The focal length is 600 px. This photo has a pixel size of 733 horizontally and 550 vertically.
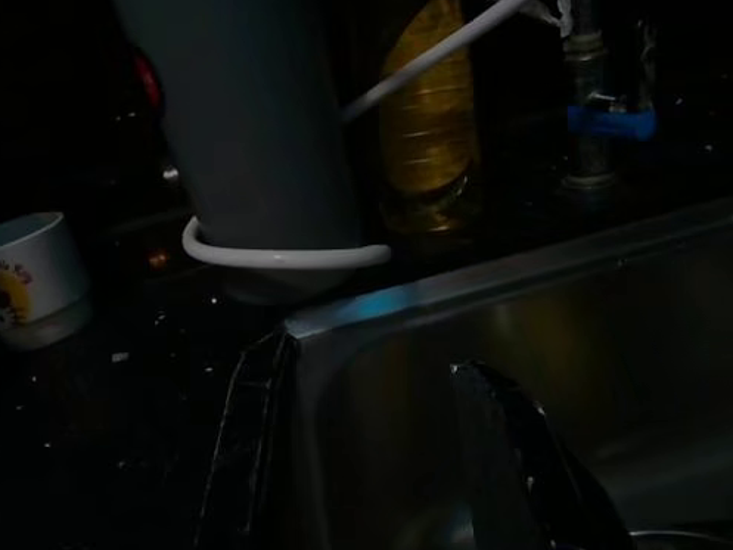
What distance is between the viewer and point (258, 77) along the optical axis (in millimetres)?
343

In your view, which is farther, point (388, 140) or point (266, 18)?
point (388, 140)

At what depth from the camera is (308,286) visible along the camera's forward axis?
39.0cm

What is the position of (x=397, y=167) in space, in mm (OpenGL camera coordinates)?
(22, 80, -448)

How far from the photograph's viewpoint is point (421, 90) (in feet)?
1.37

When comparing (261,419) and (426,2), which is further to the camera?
(426,2)

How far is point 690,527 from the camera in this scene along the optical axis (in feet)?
1.31

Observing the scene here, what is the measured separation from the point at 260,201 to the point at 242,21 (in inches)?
4.07

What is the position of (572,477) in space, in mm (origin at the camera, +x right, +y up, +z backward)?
(25, -25, -75)

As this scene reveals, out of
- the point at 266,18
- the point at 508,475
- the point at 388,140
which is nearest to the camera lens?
the point at 508,475

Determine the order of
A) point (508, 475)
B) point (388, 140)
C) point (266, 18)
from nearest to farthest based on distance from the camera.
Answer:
point (508, 475) → point (266, 18) → point (388, 140)

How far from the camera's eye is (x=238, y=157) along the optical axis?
1.183ft

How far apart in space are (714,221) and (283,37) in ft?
0.98

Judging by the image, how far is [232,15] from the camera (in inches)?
12.90

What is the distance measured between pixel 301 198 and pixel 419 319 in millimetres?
109

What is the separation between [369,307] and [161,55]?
0.653 feet

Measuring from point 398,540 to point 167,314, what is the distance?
22.4 centimetres

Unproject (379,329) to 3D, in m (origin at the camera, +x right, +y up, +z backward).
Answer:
(0.008, -0.035, -0.391)

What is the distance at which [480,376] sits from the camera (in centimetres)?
9.7

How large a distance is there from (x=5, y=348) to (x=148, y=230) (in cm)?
13.5

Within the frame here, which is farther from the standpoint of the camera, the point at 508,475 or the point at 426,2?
the point at 426,2

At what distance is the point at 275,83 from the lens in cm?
34.8

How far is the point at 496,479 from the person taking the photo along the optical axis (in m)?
0.08
